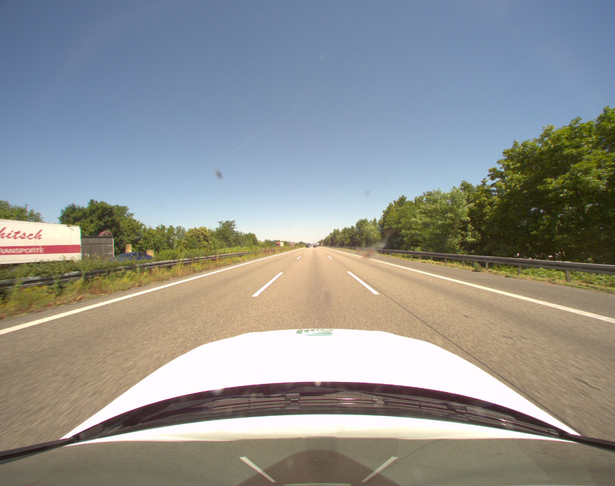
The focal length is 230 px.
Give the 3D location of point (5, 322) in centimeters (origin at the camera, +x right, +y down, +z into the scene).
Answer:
(-640, 167, 481)

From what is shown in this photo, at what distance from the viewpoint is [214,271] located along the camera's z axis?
14.3 metres

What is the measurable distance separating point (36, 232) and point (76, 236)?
283cm

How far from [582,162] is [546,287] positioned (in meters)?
9.74

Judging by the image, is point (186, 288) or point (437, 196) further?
point (437, 196)

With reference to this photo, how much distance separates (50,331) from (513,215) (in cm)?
2026

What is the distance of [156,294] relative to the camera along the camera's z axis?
7.65m

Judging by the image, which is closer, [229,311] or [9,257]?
[229,311]

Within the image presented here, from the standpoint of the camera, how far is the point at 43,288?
654cm

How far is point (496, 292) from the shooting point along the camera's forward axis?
713 cm

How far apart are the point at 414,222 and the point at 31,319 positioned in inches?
1302

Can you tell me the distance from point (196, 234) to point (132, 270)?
5792 cm

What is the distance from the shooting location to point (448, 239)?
21297mm

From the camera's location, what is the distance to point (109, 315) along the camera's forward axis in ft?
17.2

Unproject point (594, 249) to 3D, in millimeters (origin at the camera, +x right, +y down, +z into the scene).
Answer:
(15132, 410, 12338)

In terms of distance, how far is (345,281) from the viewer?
31.9 ft

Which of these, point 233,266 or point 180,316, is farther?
point 233,266

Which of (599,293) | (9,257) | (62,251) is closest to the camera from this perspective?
(599,293)

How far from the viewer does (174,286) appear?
895 cm

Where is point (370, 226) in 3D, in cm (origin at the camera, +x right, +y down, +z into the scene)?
(1248, -315, 4894)

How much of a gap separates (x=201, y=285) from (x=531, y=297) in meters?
10.9

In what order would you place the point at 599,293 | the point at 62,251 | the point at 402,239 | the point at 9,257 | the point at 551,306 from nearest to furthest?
the point at 551,306 → the point at 599,293 → the point at 9,257 → the point at 62,251 → the point at 402,239

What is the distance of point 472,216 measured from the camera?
21338 mm
